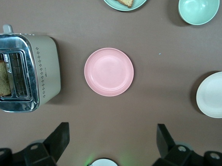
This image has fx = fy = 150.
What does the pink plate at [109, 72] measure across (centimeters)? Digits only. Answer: 20.2
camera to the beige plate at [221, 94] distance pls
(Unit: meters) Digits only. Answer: 0.596
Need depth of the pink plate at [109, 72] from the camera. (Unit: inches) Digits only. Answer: 24.2
